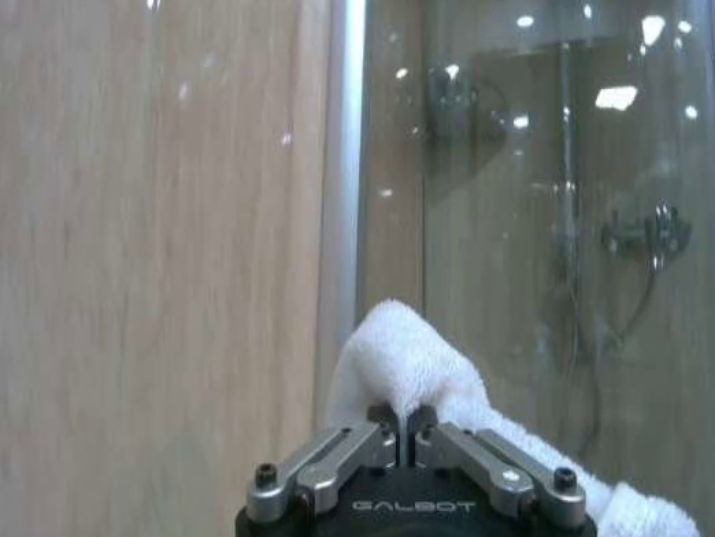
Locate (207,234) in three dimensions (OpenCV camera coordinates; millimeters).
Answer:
(-89, -15, 272)

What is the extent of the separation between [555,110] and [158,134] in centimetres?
42.8

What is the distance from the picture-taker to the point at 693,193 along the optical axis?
0.41m

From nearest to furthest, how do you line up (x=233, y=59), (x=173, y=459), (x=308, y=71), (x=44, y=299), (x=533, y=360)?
(x=44, y=299), (x=173, y=459), (x=233, y=59), (x=308, y=71), (x=533, y=360)

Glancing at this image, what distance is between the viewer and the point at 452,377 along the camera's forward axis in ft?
0.65

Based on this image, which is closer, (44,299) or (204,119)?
(44,299)

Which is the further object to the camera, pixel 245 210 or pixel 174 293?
pixel 245 210

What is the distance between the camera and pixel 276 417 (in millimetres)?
338

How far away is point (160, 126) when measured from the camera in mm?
240

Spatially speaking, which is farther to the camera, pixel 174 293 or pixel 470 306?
pixel 470 306

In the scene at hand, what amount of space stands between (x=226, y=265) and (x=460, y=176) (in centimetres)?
28.6

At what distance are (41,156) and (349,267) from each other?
0.31m

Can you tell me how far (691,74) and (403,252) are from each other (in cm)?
31.2

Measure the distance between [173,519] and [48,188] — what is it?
5.30 inches

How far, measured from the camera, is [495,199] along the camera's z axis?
1.638ft

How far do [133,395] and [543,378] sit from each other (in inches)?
17.35

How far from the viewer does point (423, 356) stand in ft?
0.65

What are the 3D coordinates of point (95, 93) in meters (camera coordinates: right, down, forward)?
(-0.115, -0.058, 0.202)

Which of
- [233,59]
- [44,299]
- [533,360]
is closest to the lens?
[44,299]

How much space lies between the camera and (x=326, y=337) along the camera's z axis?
1.429 ft

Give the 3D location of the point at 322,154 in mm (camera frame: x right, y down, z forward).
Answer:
(-35, -87, 453)

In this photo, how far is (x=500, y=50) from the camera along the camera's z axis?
49.5 centimetres

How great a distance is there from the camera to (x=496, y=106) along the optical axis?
1.614 feet
